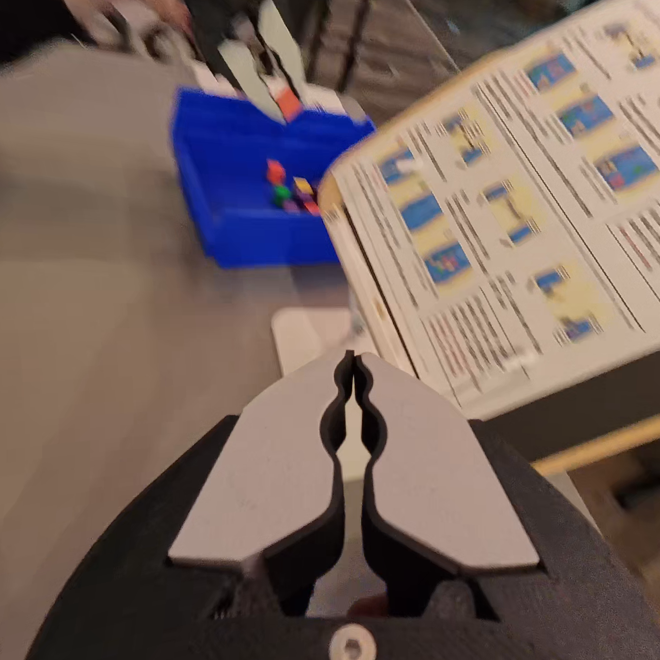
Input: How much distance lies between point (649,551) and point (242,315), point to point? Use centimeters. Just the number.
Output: 193.4
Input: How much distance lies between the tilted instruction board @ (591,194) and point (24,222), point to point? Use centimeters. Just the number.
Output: 56.8
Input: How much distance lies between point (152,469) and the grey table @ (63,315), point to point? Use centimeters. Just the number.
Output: 19.2
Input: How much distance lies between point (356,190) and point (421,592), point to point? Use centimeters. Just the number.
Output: 37.6
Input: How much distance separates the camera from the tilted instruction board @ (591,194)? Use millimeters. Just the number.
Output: 295
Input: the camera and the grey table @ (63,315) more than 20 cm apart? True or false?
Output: true
